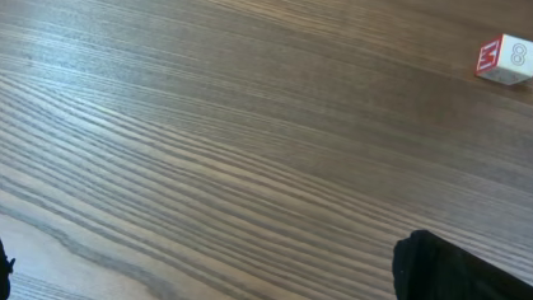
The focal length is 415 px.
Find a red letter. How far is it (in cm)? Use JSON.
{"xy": [508, 59], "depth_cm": 33.3}
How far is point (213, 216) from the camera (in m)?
0.338
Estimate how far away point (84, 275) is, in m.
0.329
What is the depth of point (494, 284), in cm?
6.9
